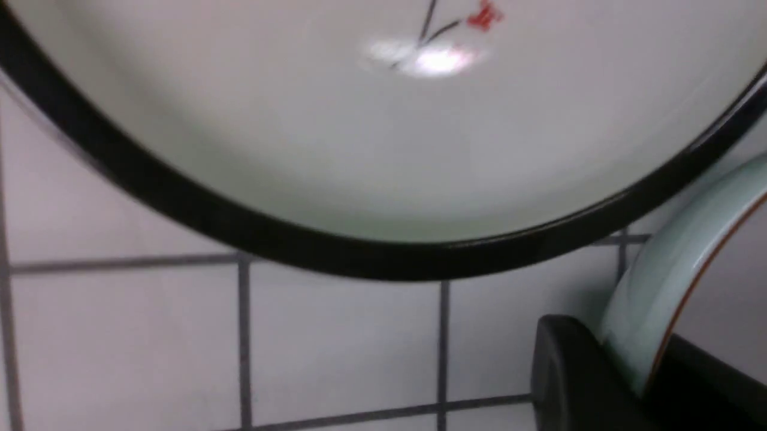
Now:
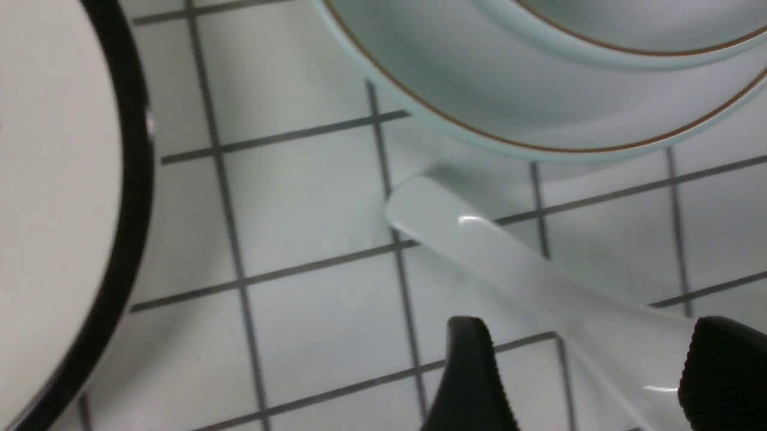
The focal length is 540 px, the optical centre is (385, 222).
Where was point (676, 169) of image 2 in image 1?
out of view
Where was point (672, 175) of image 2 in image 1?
out of view
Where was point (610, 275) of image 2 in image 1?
out of view
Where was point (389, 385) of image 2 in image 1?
out of view
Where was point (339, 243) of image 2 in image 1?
out of view
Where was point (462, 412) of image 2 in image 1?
on the gripper
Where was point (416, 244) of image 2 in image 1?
out of view
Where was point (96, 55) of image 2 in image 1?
out of view
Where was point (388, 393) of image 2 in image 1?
out of view
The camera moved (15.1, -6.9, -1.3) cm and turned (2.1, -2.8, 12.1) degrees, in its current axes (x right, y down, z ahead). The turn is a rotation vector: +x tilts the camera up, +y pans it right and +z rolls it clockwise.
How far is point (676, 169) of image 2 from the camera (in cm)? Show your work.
In image 1: out of view, so can't triangulate
Estimated depth ≈ 17.8 cm
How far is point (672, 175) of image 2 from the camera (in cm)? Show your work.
In image 1: out of view, so can't triangulate
Estimated depth ≈ 17.8 cm
